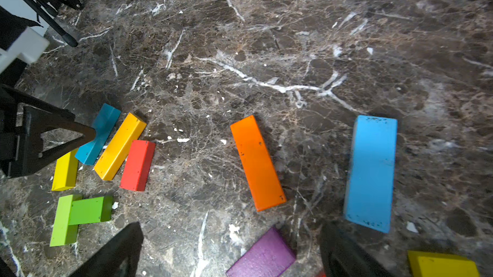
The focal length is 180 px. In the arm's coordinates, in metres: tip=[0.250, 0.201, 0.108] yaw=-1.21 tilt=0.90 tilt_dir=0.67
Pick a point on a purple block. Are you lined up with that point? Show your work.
Purple block: pixel (263, 259)
Going straight down, the gripper lands at: (264, 219)
Gap right in the image ≈ 0.000 m
Gap up in the image ≈ -0.029 m
Image right, in the arm's axes = (cos(yaw), sin(yaw)) = (cos(-1.21), sin(-1.21)) = (0.353, -0.936)
Image up, in the arm's axes = (-sin(yaw), cos(yaw)) = (0.936, 0.353)
Move = gap right * image right + gap up * image up = 0.000 * (0.353, -0.936) + (-0.029) * (0.936, 0.353) = (-0.027, -0.010) m
Goal = tip + move = (0.250, 0.201) + (-0.027, -0.010) = (0.223, 0.191) m
Length of the move = sqrt((-0.027)^2 + (-0.010)^2) = 0.029 m
Lined up (within 0.02 m)? 0.029 >= 0.02, so no
